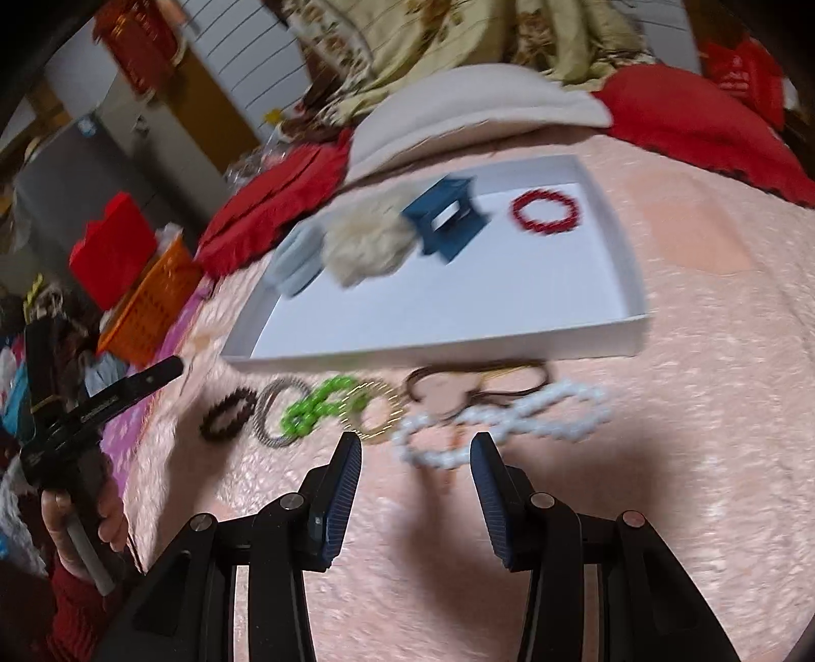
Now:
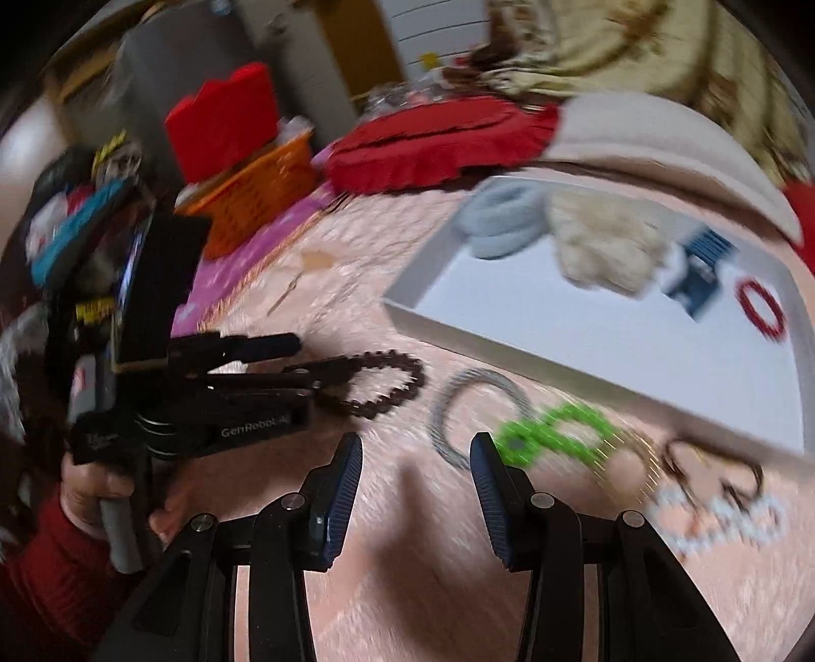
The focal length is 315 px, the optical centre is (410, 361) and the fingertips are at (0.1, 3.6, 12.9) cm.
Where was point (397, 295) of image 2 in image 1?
[232, 351]
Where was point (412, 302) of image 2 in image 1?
[248, 351]
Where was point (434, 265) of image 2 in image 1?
[261, 317]
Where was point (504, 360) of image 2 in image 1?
[297, 366]
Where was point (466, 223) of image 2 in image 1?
[268, 278]
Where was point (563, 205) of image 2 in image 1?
[335, 227]
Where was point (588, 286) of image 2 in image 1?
[354, 284]
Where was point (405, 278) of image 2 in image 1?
[232, 338]
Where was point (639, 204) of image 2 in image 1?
[391, 193]
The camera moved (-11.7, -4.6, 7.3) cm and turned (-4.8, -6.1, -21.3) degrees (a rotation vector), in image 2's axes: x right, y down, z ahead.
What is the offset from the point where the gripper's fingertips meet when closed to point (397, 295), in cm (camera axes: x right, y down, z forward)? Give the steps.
Same point in image 1: (232, 351)
Lens distortion: too large to triangulate
Estimated depth ≈ 21.2 cm
Right of the camera = (x - centre x) * depth / focal length = (397 - 410) * 21.2 / 315 = -0.9 cm
Down from the camera = (y - centre y) * depth / focal length = (295 - 361) * 21.2 / 315 = -4.4 cm
Offset = (right, down, depth) - fingertips = (-0.9, -4.4, 21.2) - (0.1, 3.6, 12.9) = (-1.0, -8.0, 8.3) cm
If I closed now, would that point be between the fingertips? no
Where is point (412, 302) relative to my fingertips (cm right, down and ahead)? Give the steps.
Same point in image 1: (248, 351)
Lens distortion: too large to triangulate
Estimated depth ≈ 22.7 cm
Right of the camera = (x - centre x) * depth / focal length = (412 - 410) * 22.7 / 315 = 0.1 cm
Down from the camera = (y - centre y) * depth / focal length = (302 - 361) * 22.7 / 315 = -4.3 cm
Offset = (right, down, depth) - fingertips = (0.1, -4.3, 22.7) - (0.1, 3.6, 12.9) = (0.0, -7.9, 9.8) cm
If I closed now, would that point be between the fingertips? no
